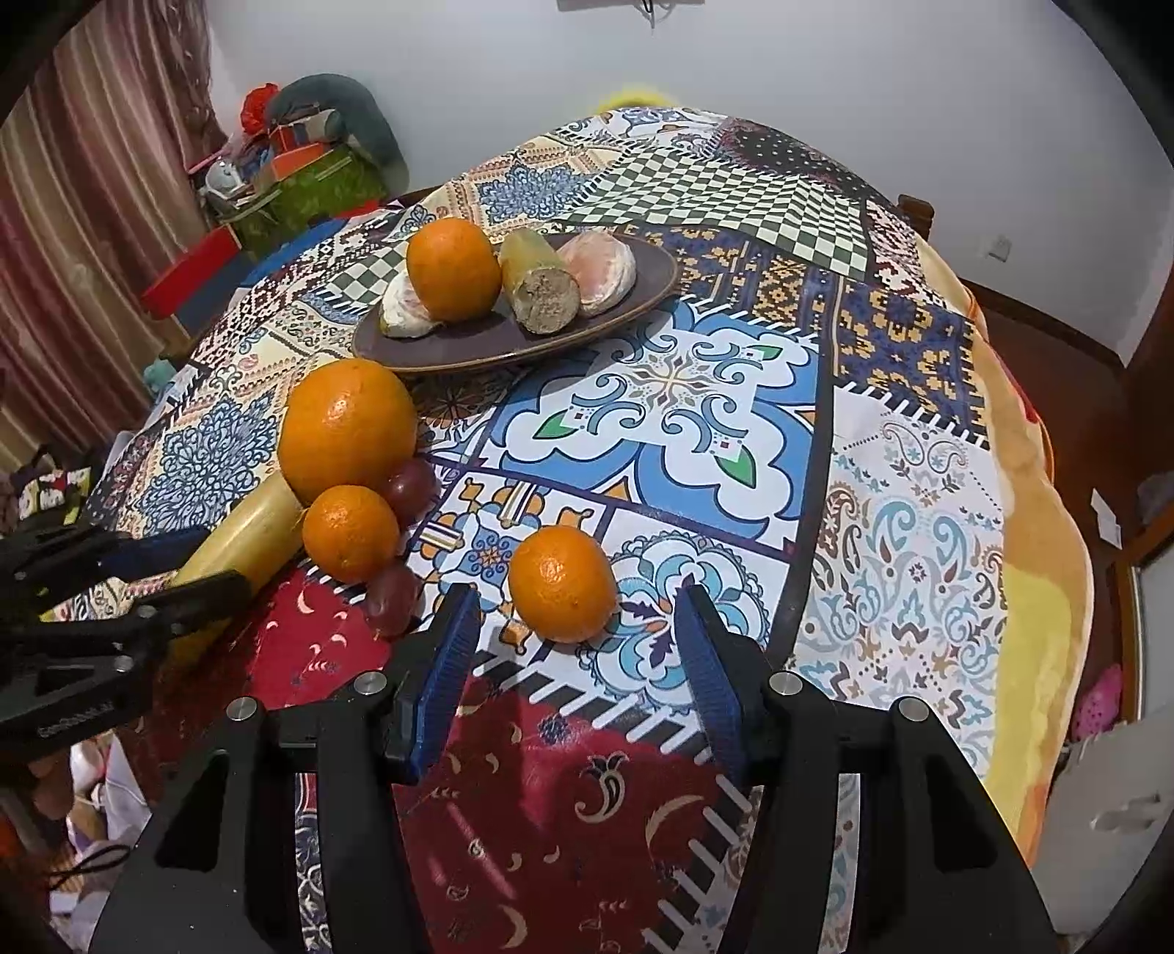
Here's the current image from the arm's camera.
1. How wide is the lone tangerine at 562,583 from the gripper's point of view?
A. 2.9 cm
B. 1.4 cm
A. 2.9 cm
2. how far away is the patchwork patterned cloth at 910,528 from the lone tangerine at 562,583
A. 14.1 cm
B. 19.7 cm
A. 14.1 cm
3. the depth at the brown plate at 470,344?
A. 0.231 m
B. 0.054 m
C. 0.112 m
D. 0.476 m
A. 0.231 m
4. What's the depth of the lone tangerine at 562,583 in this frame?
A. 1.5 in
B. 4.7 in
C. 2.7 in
B. 4.7 in
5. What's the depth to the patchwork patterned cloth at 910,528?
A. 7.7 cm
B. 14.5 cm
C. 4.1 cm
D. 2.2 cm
B. 14.5 cm
